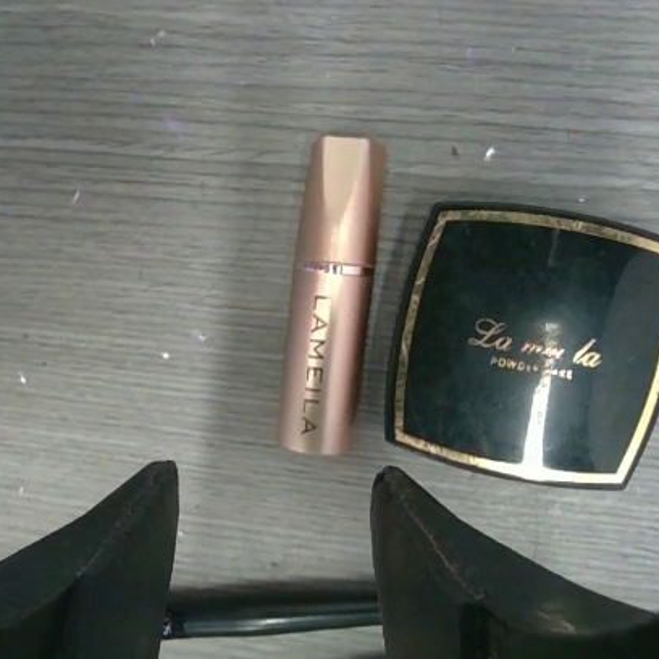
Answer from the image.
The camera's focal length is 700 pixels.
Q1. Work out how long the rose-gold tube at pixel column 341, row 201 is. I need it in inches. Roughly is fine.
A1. Approx. 3in

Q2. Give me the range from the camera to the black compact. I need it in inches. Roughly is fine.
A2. Approx. 7in

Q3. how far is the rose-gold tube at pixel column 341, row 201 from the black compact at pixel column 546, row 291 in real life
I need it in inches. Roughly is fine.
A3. Approx. 2in

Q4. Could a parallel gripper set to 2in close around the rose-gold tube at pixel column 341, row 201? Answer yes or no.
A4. Yes

